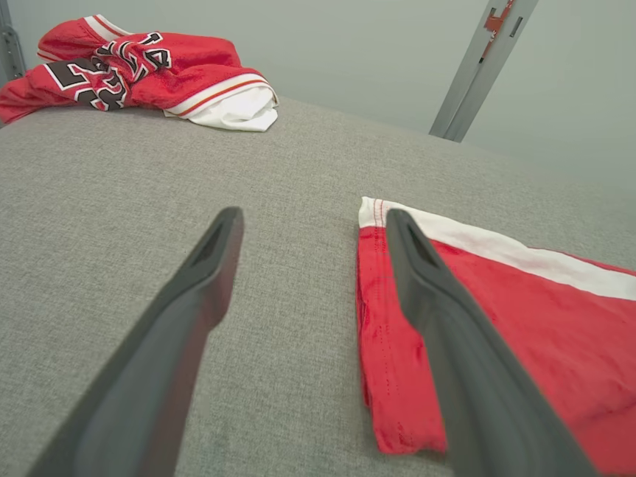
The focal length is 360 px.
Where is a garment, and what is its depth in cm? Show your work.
Location: (115, 68)
Endpoints: (33, 68), (260, 75)
Apparent size = sqrt((260 - 33)^2 + (75 - 68)^2) = 227 px
Real size: about 22.5 cm
Depth = focal length * real size / apparent size = 360 * 22.5 / 227 = 35.7 cm
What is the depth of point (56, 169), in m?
0.281
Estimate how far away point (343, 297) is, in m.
0.235
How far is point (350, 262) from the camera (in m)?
0.258
